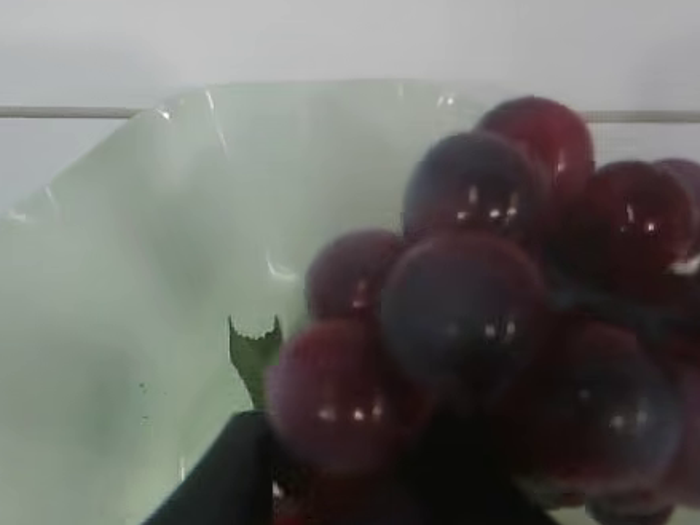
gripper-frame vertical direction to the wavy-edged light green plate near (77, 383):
down
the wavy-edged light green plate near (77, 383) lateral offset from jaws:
left: 76 millimeters
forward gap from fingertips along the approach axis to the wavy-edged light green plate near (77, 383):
98 millimeters
